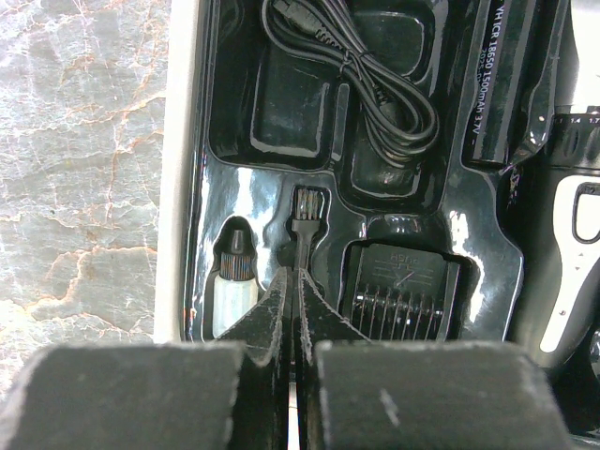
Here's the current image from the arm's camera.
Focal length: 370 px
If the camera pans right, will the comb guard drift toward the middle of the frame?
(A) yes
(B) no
A

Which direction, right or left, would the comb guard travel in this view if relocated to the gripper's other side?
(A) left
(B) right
A

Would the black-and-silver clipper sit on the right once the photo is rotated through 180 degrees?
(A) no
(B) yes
A

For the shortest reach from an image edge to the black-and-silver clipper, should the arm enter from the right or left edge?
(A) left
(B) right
B

